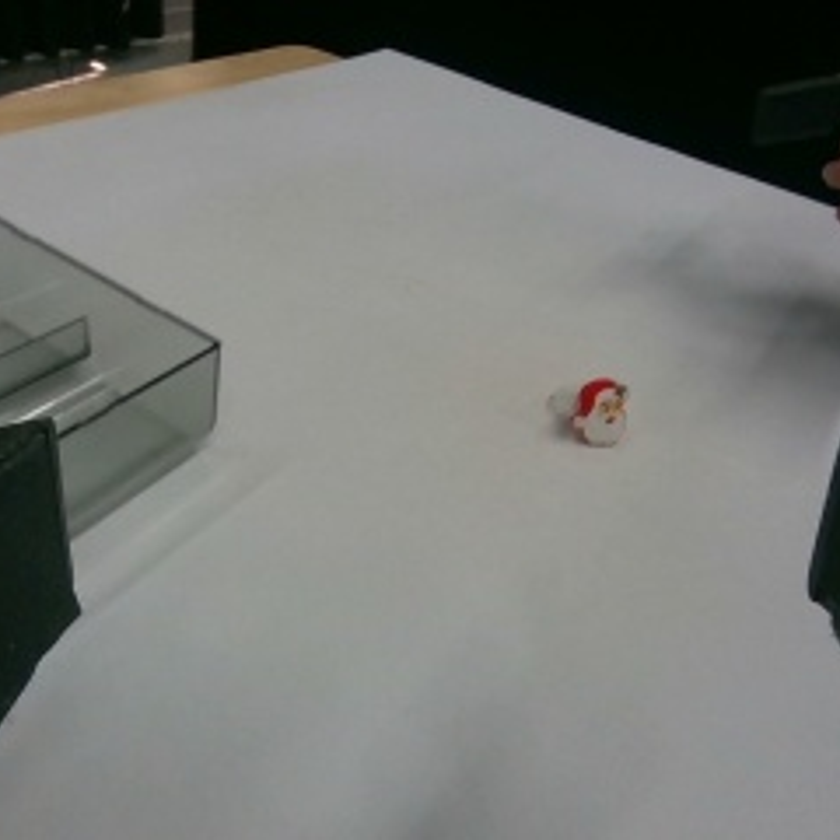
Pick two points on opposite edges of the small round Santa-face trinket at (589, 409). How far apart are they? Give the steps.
Real span ≈ 2.3 cm
Edge pixels: (589, 383), (589, 442)
Apparent span = 442 − 383 = 59 px
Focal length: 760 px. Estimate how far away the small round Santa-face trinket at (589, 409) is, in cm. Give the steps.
Depth = focal length × real span / apparent span = 760 × 2.3 / 59 = 29.6 cm
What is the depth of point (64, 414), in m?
0.261
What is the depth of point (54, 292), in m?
0.265
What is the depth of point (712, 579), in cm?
25.0
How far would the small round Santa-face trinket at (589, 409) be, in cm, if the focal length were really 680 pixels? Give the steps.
Depth = focal length × real span / apparent span = 680 × 2.3 / 59 = 26.5 cm
